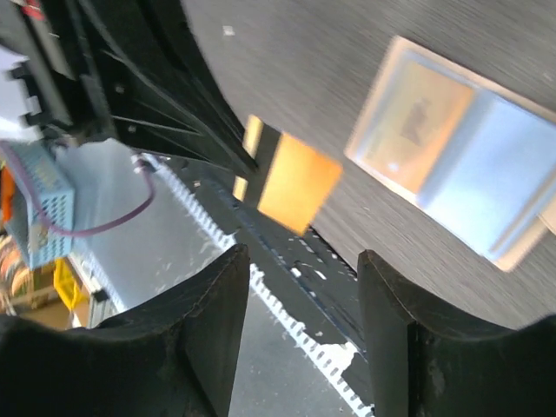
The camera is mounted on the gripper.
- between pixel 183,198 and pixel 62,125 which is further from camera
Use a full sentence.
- In terms of distance to the camera, between pixel 183,198 and pixel 62,125 the larger belongs to pixel 183,198.
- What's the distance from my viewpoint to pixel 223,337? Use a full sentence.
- The estimated depth of pixel 223,337 from the camera is 10.4 centimeters.
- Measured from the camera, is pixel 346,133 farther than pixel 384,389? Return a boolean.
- true
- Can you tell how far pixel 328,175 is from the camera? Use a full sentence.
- Relative to the camera, pixel 328,175 sits at a depth of 18.9 centimeters.
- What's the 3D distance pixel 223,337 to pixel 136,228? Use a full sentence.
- The distance from pixel 223,337 to pixel 136,228 is 58.2 centimeters.
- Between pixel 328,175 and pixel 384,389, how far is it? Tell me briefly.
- Straight-line distance, pixel 384,389 to pixel 328,175: 11.4 centimeters.
